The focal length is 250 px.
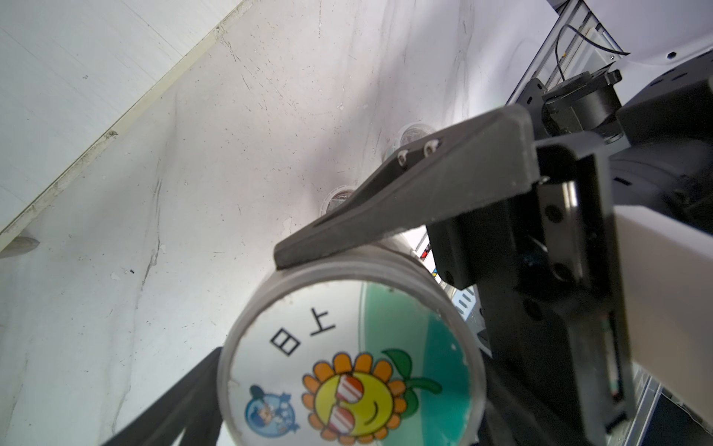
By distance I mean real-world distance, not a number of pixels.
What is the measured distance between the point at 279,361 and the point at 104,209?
1.109 ft

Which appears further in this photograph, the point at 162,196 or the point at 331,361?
the point at 162,196

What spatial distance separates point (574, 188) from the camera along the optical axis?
0.250 ft

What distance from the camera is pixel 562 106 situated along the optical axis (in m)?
0.31

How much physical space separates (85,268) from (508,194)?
403mm

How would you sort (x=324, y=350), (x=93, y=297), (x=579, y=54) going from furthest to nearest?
(x=579, y=54) → (x=93, y=297) → (x=324, y=350)

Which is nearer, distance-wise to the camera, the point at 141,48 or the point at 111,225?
the point at 141,48

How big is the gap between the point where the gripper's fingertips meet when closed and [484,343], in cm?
8.2

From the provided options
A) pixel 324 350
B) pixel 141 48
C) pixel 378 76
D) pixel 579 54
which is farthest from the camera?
pixel 579 54

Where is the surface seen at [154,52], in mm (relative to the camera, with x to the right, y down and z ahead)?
(-194, -155, 248)

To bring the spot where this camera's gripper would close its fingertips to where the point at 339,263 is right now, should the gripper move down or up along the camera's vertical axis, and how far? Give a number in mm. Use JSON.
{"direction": "up", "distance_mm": 38}

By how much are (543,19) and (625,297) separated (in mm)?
599

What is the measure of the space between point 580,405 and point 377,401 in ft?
0.21

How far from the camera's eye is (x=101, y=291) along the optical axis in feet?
0.93

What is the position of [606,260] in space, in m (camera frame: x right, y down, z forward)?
(0.080, 0.012, 0.079)

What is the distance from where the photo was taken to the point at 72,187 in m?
0.28

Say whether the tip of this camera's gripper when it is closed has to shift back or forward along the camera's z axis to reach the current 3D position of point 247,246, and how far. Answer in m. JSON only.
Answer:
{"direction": "forward", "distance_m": 0.226}

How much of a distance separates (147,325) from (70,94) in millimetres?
232

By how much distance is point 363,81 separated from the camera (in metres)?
0.37

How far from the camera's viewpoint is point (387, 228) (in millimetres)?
74

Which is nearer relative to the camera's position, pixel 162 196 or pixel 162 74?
pixel 162 74

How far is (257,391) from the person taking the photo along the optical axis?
7.7 centimetres

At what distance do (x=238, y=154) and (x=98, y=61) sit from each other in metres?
0.14

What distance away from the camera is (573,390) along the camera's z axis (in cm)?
8.0

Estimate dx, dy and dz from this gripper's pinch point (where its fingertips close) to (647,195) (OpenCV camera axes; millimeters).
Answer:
(119, -60, 5)

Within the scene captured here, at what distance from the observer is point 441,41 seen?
1.336 feet

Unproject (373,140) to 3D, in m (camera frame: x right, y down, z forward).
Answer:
(0.033, -0.109, 0.370)
